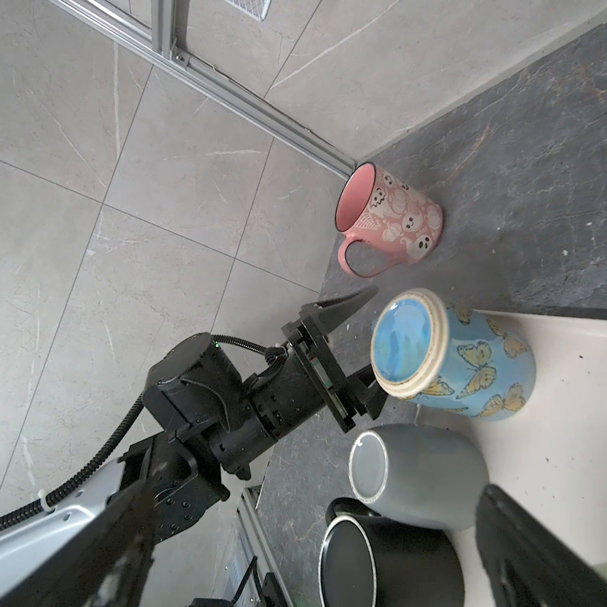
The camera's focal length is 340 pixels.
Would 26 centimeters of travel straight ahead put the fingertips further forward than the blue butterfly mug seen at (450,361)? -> yes
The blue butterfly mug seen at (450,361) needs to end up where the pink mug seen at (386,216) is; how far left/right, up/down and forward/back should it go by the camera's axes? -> left 1.6 centimeters / up 13.7 centimeters / forward 15.3 centimeters
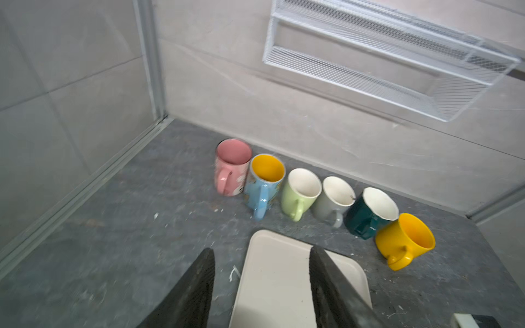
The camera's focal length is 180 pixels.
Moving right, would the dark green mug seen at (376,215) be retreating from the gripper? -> yes
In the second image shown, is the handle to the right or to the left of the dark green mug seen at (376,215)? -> left
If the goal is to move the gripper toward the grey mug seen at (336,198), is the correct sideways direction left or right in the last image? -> right
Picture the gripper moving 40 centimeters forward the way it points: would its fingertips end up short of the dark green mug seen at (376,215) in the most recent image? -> no
